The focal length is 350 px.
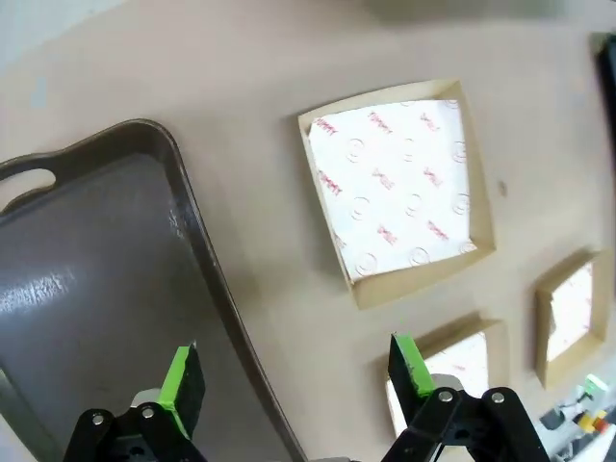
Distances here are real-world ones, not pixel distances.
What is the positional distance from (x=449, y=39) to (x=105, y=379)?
42.8 cm

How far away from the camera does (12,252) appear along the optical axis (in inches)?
8.72

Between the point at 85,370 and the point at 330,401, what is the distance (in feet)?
0.742

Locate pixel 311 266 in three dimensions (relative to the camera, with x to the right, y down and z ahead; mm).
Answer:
(8, 22, 272)

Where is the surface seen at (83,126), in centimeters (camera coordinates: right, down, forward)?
(-16.5, -8.4, 21.9)

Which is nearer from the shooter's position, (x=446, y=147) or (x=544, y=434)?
(x=446, y=147)

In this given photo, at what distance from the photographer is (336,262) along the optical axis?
27.6 cm

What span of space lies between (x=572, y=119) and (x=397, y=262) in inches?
10.93

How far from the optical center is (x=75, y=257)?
234 mm

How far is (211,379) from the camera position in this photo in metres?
0.272

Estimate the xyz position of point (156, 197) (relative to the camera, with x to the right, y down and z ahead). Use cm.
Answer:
(-10.6, -2.9, 23.8)

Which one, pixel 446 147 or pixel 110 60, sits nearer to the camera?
pixel 110 60

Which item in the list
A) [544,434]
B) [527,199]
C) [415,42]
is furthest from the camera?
[544,434]

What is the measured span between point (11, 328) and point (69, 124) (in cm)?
19.1

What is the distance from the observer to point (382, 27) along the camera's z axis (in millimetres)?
245

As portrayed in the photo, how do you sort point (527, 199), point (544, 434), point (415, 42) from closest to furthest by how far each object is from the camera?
point (415, 42) < point (527, 199) < point (544, 434)

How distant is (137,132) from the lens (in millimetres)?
210

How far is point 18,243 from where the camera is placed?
222 mm

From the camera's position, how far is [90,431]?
0.245 ft

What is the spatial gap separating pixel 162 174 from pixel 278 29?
0.459 feet

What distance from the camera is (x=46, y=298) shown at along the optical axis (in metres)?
0.235

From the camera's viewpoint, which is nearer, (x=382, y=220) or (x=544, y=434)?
(x=382, y=220)

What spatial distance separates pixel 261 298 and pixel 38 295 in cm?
19.4
